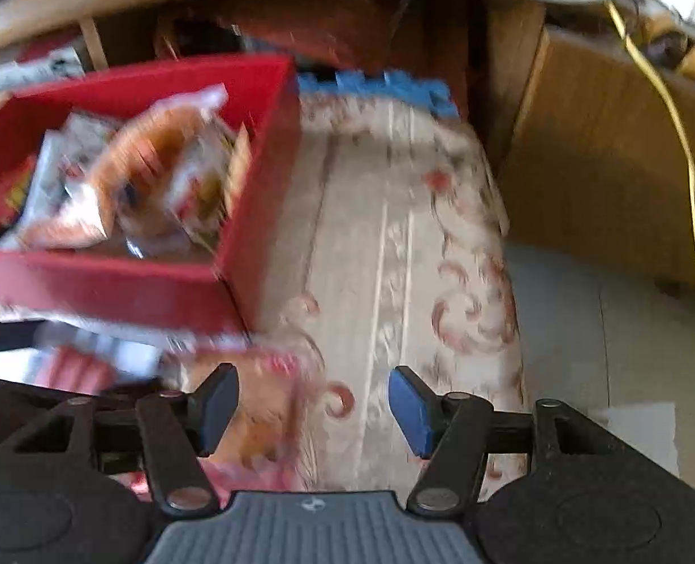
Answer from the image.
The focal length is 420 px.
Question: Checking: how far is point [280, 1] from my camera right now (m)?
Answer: 0.351 metres

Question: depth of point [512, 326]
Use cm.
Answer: 22.9 centimetres

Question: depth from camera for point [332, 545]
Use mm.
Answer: 48 millimetres

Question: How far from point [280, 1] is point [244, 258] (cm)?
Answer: 31.2 centimetres

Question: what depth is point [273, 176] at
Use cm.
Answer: 23.9 centimetres

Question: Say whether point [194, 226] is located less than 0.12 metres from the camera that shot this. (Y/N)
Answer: N

